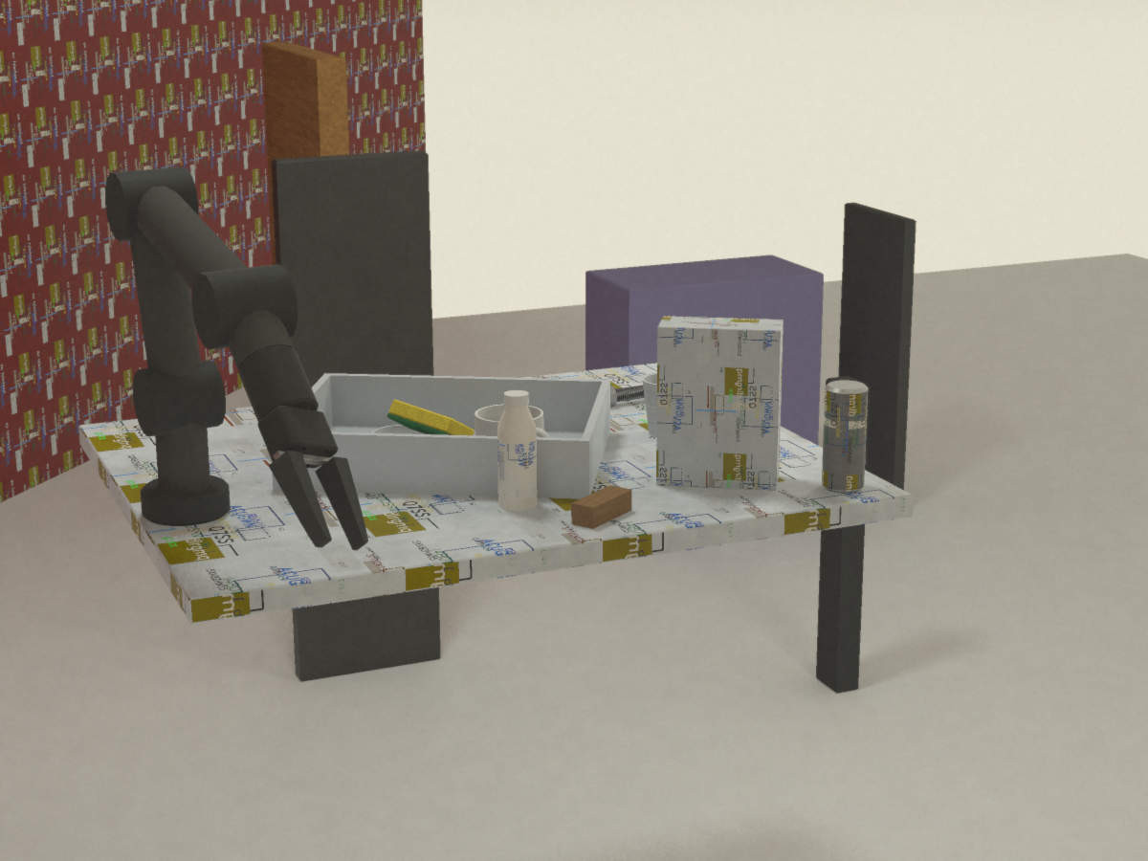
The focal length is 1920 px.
1. Give the depth of the sponge at (426, 420) relative to the camera.
(A) 248 centimetres (B) 522 centimetres (C) 360 centimetres (D) 171 centimetres
A
2. What's the range from the camera to the block at (601, 507)?
(A) 485 centimetres (B) 1033 centimetres (C) 228 centimetres (D) 107 centimetres
C
3. Is the can at (844, 436) less than 160 centimetres away from where the picture was taken?
(A) Yes (B) No
B
4. distance from camera to the spot at pixel (833, 408)?
(A) 237 centimetres (B) 136 centimetres
A
5. Find which of the bottle at (517, 453) and the spot at pixel (974, 516) lies farther from the camera.
(A) the spot at pixel (974, 516) (B) the bottle at (517, 453)
A
